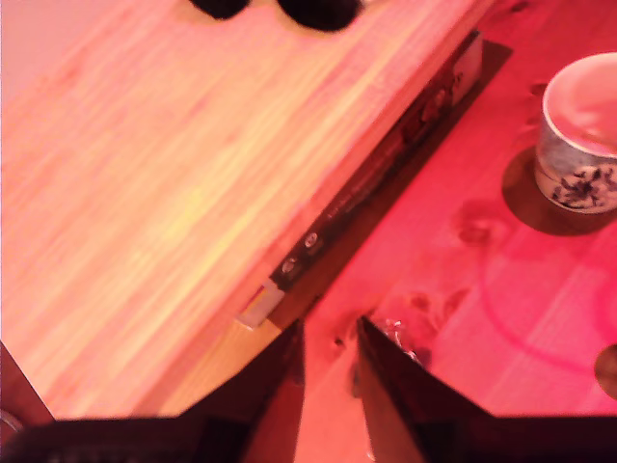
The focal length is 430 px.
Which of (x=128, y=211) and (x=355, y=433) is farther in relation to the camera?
(x=355, y=433)

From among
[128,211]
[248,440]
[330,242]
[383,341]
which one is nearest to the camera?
[248,440]

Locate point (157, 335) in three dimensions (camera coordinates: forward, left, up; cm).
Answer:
(22.1, 8.2, -4.8)

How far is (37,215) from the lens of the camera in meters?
0.281

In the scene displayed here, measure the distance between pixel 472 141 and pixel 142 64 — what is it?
0.275 meters

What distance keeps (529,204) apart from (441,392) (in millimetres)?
300

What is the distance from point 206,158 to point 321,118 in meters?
0.073

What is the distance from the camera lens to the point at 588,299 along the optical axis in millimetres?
305

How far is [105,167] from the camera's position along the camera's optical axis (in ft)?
0.931

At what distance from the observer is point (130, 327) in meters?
0.227

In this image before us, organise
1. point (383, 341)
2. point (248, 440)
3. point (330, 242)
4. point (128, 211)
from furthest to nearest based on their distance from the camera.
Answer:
point (330, 242) → point (128, 211) → point (383, 341) → point (248, 440)

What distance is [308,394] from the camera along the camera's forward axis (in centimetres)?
32.9

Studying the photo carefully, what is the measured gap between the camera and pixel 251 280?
0.230 metres

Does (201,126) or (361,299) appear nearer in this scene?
(201,126)

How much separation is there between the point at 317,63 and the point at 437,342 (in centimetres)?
21.1

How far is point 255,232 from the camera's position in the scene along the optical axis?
0.232 m

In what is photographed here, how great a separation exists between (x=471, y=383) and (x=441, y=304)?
0.195 ft

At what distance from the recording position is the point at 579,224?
1.079 feet

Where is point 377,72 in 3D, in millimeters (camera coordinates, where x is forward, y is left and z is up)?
(259, -34, 100)

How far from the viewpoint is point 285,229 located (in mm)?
232

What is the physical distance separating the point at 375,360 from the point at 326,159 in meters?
0.157

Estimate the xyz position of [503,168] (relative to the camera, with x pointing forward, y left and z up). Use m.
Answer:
(0.365, -0.153, 0.060)

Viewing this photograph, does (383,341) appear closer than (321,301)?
Yes
